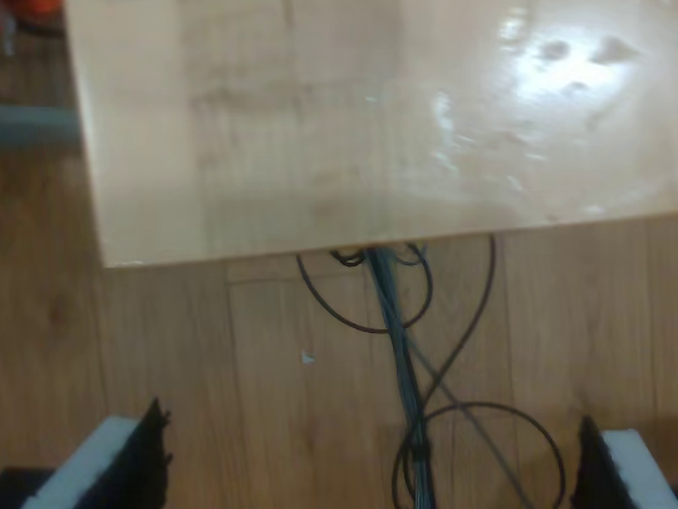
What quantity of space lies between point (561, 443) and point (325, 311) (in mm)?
361

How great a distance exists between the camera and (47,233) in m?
1.015

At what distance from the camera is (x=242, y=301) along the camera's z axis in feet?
3.347

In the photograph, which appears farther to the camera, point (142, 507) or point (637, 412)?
point (637, 412)

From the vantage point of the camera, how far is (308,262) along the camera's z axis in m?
1.001

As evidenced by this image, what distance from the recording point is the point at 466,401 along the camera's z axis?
1.024 metres

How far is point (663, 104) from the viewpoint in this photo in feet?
0.951

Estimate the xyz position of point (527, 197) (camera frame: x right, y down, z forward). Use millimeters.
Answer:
(75, -22, 301)

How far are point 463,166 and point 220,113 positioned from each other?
99mm

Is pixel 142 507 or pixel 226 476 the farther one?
pixel 226 476

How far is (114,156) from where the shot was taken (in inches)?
12.20

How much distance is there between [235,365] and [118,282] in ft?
0.620

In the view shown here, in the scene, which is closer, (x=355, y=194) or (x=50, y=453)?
(x=355, y=194)

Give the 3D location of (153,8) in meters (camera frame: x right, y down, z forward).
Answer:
(-0.071, -0.095, 0.299)

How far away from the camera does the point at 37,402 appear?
106.3cm

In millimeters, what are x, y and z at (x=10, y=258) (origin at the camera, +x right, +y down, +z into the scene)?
(-429, 5, 1024)

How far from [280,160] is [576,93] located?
0.390 feet

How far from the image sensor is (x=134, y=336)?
103.8 centimetres

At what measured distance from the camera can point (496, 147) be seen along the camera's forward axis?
301mm

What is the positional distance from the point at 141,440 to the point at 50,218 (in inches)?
37.62

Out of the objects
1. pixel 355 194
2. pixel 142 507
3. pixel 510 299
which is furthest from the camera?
pixel 510 299

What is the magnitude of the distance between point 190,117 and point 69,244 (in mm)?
770

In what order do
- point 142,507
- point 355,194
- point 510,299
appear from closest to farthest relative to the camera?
1. point 142,507
2. point 355,194
3. point 510,299
